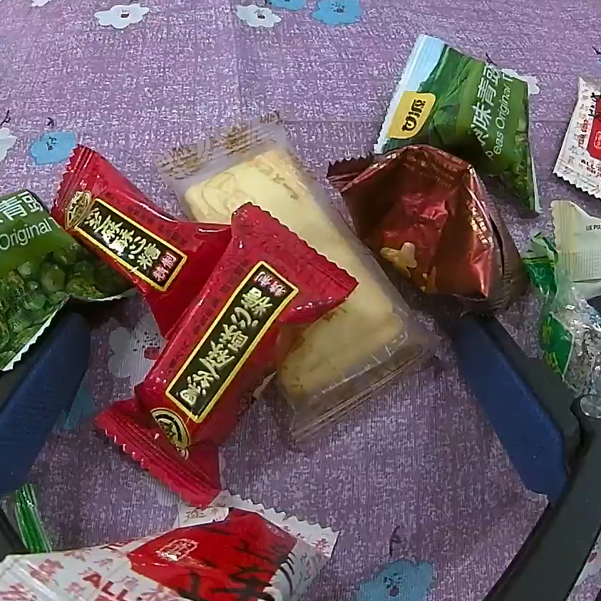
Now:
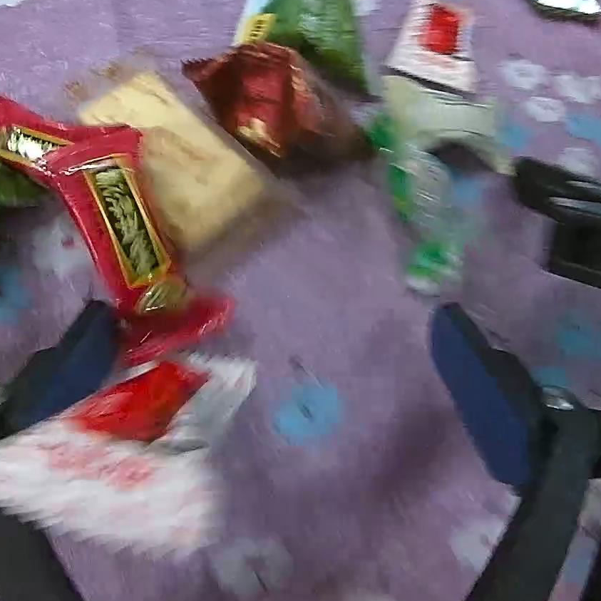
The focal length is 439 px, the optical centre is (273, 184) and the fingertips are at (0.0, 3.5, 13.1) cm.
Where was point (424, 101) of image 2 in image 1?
[595, 238]
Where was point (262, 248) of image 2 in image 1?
[387, 402]
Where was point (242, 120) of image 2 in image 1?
[391, 240]
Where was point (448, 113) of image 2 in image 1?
out of view
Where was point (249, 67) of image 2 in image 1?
[412, 178]
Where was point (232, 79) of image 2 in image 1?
[388, 190]
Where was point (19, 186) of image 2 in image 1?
[99, 274]
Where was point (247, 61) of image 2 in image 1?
[410, 170]
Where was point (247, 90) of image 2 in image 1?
[403, 206]
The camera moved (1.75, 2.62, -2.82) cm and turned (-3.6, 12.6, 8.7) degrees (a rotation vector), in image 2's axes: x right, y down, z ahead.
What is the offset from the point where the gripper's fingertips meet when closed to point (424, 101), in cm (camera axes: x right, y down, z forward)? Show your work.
In image 1: (595, 238)
Lens distortion: too large to triangulate
Estimated depth ≈ 15.8 cm
Right of the camera ≈ 5.8 cm
Down from the camera ≈ -3.1 cm
From the fingertips = (right, down, depth) - fingertips = (5.8, -3.1, 15.8) - (0.0, 3.5, 13.1) = (5.8, -6.6, 2.7) cm
Between the fingers? no
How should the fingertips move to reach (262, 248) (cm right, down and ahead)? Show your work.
In image 1: (387, 402)
Lens distortion: too large to triangulate
Estimated depth ≈ 13.7 cm
Right of the camera = (x - centre x) * depth / focal length = (262 - 273) * 13.7 / 439 = -0.3 cm
Down from the camera = (y - centre y) * depth / focal length = (248 - 184) * 13.7 / 439 = 2.0 cm
From the fingertips = (right, down, depth) - fingertips = (-0.3, 2.0, 13.7) - (0.0, 3.5, 13.1) = (-0.3, -1.5, 0.6) cm
Between the fingers? maybe
